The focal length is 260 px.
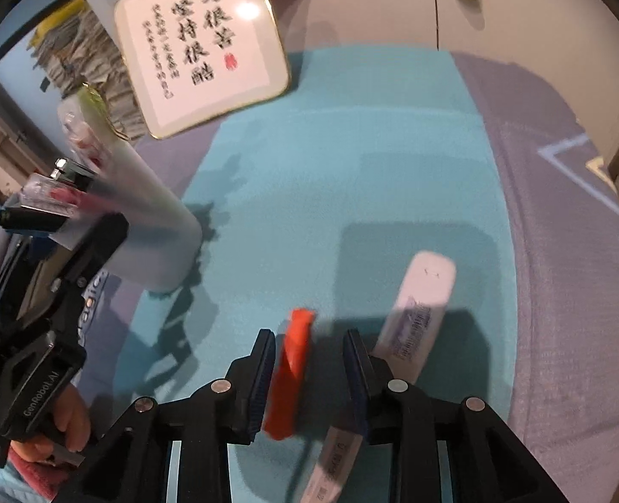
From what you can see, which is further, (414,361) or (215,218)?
(215,218)

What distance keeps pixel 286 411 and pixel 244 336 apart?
0.162 ft

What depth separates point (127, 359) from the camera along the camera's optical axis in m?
0.15

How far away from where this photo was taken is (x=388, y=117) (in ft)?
0.64

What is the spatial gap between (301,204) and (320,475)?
15.6 centimetres

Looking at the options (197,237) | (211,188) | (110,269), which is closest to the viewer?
(110,269)

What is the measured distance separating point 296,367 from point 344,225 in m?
0.09

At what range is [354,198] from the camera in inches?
6.44

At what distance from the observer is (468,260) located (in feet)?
0.42

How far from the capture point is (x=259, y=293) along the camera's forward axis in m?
0.15

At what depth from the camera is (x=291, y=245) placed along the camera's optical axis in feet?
0.52

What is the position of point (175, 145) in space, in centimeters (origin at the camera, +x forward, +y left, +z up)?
(26.1, 15.5, 12.5)

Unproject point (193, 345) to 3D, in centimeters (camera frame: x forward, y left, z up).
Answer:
(14.3, 7.2, -5.7)

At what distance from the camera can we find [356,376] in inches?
3.31

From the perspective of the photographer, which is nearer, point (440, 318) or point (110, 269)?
point (440, 318)

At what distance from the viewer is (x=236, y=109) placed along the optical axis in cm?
25.4

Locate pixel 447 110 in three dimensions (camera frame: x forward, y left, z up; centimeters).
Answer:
(18.6, -12.1, 12.7)

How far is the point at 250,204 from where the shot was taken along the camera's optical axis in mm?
183

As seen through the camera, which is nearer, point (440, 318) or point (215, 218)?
point (440, 318)

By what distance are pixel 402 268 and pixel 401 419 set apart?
0.289ft

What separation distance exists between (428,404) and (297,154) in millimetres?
185

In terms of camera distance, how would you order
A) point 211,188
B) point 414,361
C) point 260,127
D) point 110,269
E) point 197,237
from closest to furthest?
point 414,361, point 110,269, point 197,237, point 211,188, point 260,127

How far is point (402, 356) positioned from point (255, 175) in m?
0.16
